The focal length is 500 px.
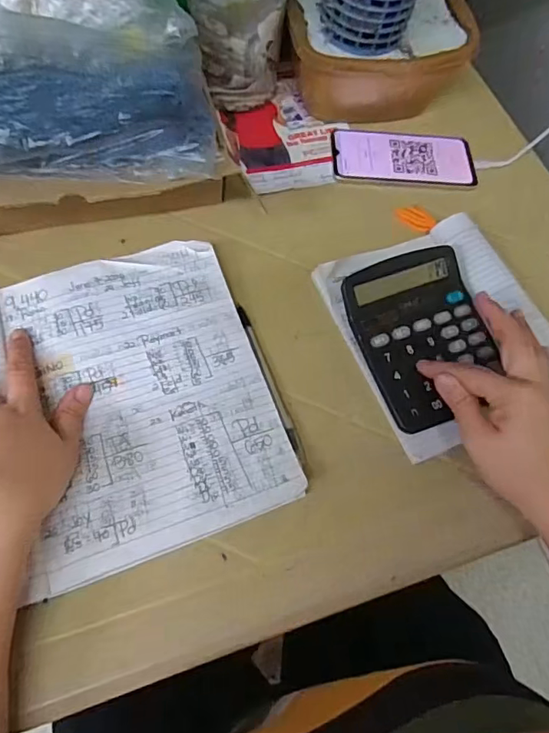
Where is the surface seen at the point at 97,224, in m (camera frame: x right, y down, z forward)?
(-0.165, -0.132, 0.465)

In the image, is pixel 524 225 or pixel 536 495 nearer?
pixel 536 495

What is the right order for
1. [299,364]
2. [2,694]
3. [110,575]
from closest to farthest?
[2,694]
[110,575]
[299,364]

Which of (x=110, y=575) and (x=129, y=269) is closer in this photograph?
(x=110, y=575)

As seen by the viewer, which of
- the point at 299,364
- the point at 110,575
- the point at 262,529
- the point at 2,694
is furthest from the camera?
the point at 299,364

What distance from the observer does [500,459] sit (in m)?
0.358

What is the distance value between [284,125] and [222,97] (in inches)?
2.93

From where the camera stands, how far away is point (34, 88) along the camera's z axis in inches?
13.98

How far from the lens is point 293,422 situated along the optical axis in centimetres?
41.2

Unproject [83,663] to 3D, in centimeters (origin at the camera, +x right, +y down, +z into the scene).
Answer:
(-12.4, 19.2, 33.8)

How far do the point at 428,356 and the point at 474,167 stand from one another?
0.270 metres

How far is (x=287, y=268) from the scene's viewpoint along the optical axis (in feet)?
1.591

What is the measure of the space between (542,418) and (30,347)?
1.262 ft

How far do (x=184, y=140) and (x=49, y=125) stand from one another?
0.100 metres

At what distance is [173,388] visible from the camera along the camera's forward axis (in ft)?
1.342

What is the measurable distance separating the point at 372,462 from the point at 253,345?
139 millimetres

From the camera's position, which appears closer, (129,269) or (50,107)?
(50,107)

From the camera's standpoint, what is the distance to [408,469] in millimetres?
412

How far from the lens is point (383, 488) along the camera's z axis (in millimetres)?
406

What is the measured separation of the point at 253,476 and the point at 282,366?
100 mm

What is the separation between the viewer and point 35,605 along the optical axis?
0.334 metres

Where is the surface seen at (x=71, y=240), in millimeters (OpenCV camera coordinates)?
(-186, -116, 457)

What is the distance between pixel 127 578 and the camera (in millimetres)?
358
